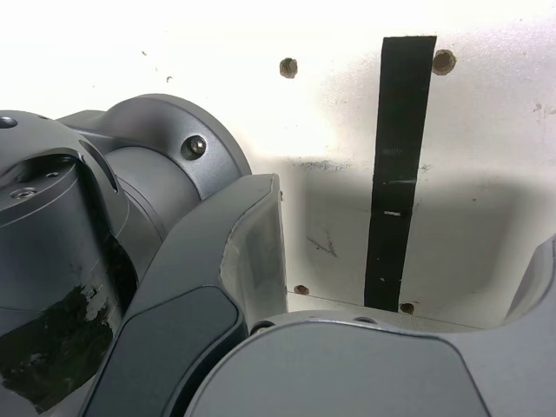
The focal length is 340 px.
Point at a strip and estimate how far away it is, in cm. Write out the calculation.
Pixel: (395, 174)
Endpoints: (374, 168), (417, 174)
Size in the image = √((417 - 374)² + (174 - 168)²) = 43 px
Physical size ≈ 2.0 cm
Depth = focal length × physical size / size in the image = 340 × 2.0 / 43 = 15.8 cm
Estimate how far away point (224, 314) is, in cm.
6.8
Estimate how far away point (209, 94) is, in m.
0.172
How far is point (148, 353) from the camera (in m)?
0.063
